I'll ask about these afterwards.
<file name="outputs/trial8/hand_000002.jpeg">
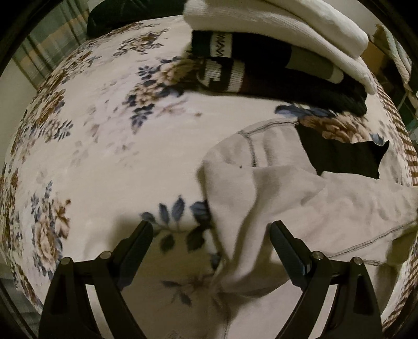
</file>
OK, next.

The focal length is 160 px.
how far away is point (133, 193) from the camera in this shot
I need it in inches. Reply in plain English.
It's 6.7 in away.

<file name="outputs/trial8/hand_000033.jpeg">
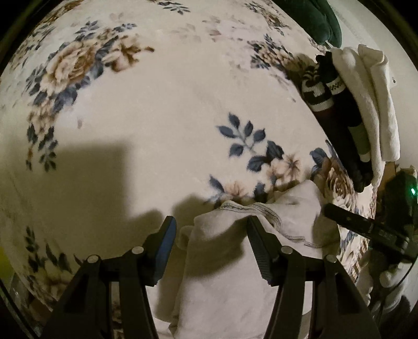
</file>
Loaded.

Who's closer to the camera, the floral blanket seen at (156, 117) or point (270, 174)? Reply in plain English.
The floral blanket seen at (156, 117), it seems.

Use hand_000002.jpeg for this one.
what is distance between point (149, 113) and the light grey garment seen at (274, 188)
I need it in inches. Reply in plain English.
The distance is about 7.6 in.

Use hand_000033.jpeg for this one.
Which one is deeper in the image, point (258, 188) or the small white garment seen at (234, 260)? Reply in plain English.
Point (258, 188) is deeper.

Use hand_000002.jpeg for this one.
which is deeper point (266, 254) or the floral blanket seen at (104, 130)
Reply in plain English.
The farther one is the floral blanket seen at (104, 130).

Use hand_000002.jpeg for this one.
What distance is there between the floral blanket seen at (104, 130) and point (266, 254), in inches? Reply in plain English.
approx 10.7 in

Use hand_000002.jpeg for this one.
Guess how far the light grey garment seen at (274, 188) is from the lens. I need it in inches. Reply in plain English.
It's about 4.9 in away.

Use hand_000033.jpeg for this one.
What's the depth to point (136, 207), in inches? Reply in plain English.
Looks like 5.2 in.

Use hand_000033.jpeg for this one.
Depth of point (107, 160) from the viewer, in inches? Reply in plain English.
5.0 in, roughly.

